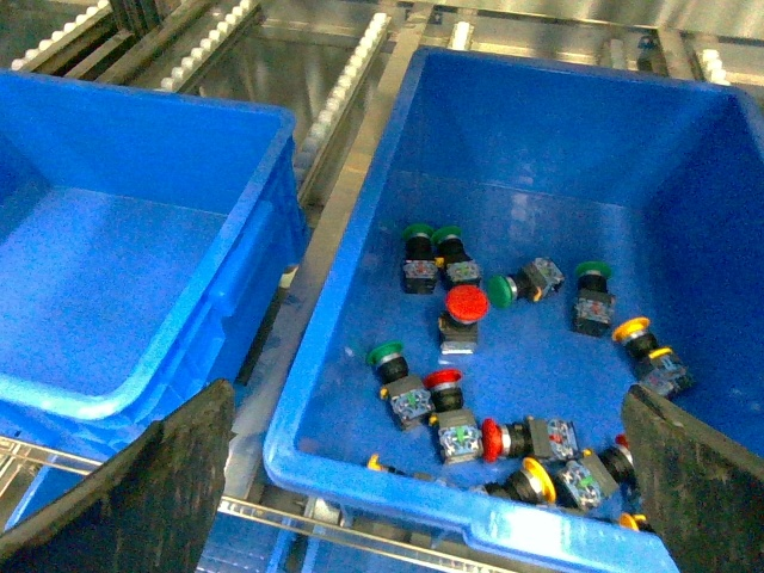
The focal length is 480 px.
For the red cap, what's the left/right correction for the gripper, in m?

right: 0.071

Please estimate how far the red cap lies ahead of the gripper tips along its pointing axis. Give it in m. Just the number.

0.308

